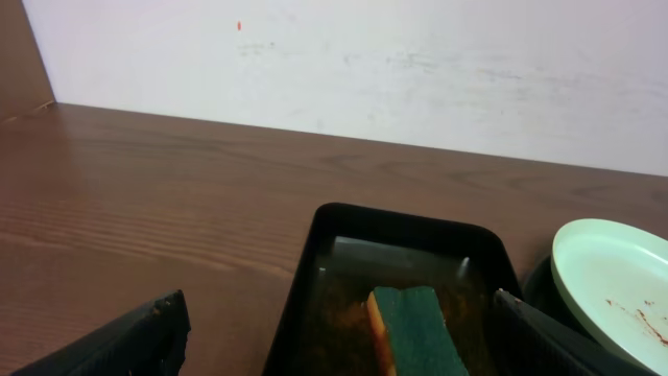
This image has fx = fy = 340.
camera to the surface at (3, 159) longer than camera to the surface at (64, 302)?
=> yes
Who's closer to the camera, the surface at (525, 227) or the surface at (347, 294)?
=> the surface at (347, 294)
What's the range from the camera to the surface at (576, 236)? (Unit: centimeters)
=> 37.2 centimeters
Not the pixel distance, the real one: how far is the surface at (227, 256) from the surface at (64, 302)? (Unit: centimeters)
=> 13.2 centimeters
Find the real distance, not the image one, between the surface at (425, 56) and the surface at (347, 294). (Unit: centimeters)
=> 38.8 centimeters
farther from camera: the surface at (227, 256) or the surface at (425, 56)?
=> the surface at (425, 56)
